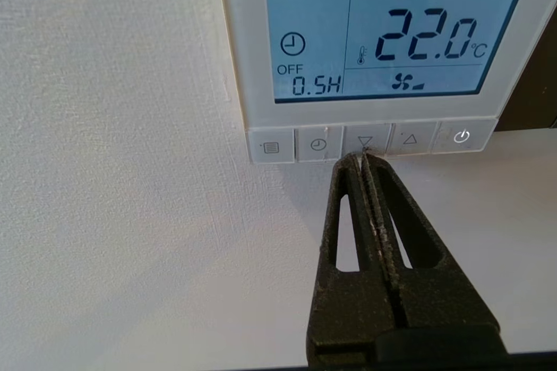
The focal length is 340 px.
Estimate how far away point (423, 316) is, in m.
0.071
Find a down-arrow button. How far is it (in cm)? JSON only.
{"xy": [366, 139], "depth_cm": 11.1}
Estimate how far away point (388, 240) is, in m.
0.089
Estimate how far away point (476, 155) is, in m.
0.149
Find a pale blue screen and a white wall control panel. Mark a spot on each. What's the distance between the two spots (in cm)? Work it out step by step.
Pale blue screen: pixel (384, 42), depth ~ 8.7 cm
White wall control panel: pixel (246, 68), depth ~ 8.9 cm
Difference across the image ~ 3.6 cm
Depth difference = 8.9 - 8.7 = 0.2 cm
Total distance = sqrt(difference across the image**2 + depth difference**2) = sqrt(3.6**2 + 0.2**2) = 3.6 cm
